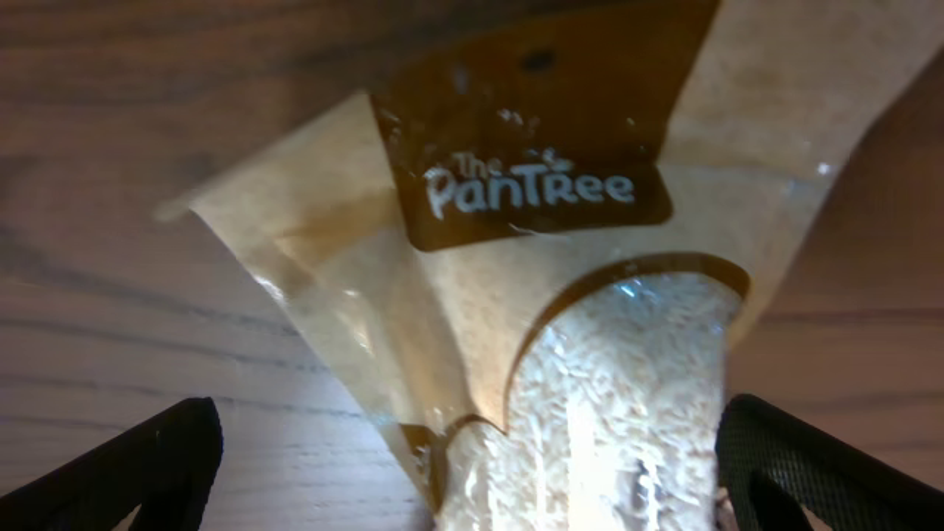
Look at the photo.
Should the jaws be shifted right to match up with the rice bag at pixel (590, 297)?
yes
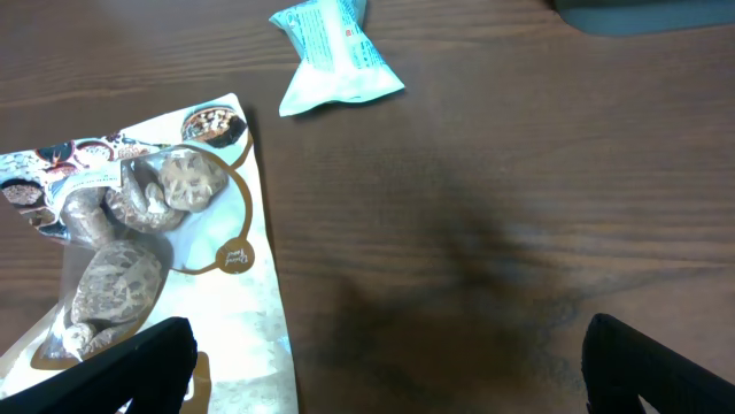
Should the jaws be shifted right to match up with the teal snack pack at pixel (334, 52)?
no
